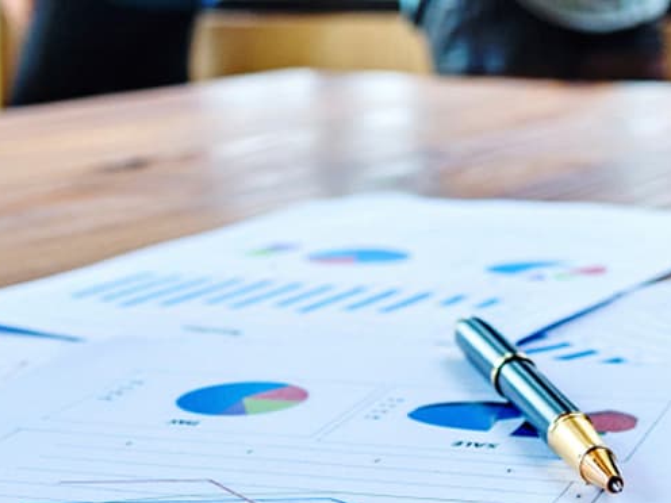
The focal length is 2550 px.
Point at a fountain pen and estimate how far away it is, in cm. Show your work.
Location: (539, 403)
Opposite edges: (460, 321), (621, 490)
Span in pixels = √((621 - 460)² + (490 - 321)²) = 233 px
Physical span ≈ 7.0 cm
Distance = focal length × physical span / span in pixels = 2550 × 7.0 / 233 = 76.6 cm
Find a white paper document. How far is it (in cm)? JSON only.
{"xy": [383, 267], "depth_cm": 103.2}
